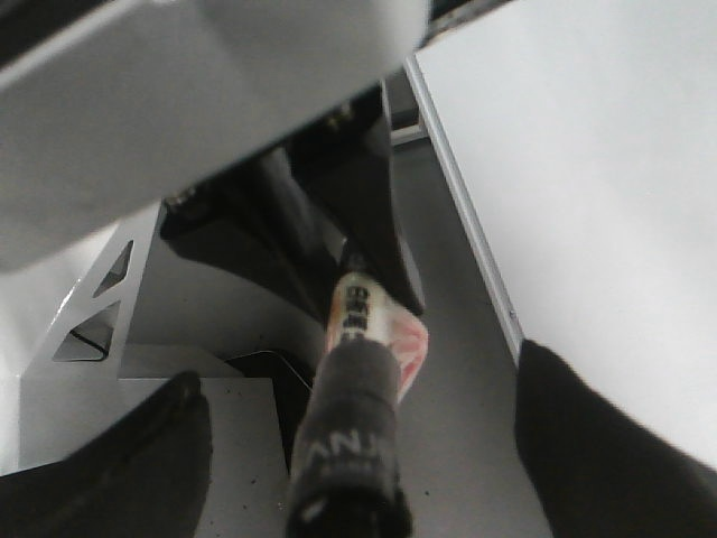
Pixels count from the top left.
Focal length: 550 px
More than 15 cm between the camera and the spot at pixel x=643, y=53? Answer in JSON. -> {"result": true}
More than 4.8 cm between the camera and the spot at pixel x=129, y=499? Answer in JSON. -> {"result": true}
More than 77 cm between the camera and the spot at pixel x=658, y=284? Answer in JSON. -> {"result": false}
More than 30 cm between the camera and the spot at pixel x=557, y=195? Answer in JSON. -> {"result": true}
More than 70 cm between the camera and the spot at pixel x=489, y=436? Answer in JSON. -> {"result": true}
